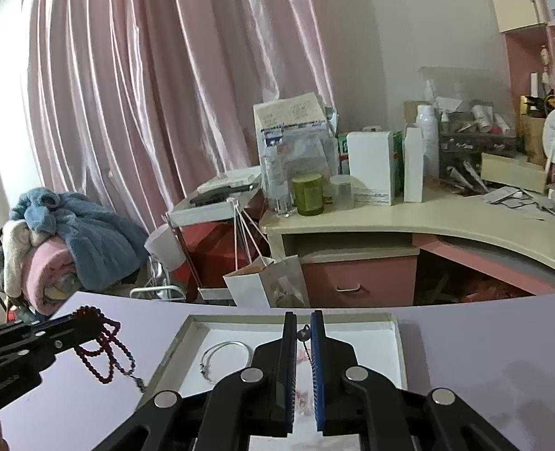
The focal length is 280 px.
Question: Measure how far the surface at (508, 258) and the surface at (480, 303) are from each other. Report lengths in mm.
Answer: 272mm

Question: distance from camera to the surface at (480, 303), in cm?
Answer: 30.5cm

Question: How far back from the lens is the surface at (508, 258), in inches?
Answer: 18.0in

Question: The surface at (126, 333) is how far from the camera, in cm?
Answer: 41.4cm

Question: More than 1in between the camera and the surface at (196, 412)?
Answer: yes

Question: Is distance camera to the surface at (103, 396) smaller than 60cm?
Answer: yes

